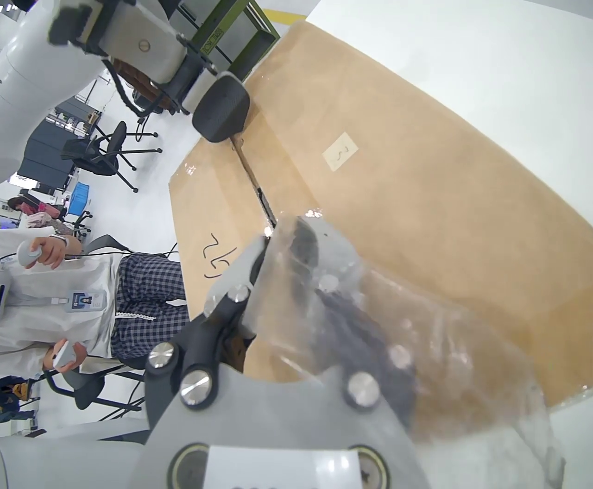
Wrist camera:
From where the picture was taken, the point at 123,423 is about 359 millimeters away.
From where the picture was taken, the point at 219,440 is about 49 millimeters away.
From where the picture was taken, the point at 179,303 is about 836 millimeters away.
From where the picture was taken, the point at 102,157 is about 2082 millimeters away.
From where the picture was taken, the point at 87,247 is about 871 millimeters away.
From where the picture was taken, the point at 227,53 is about 1426 millimeters away.
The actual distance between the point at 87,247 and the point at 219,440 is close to 1135 millimeters.
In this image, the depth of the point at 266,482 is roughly 43 millimeters.
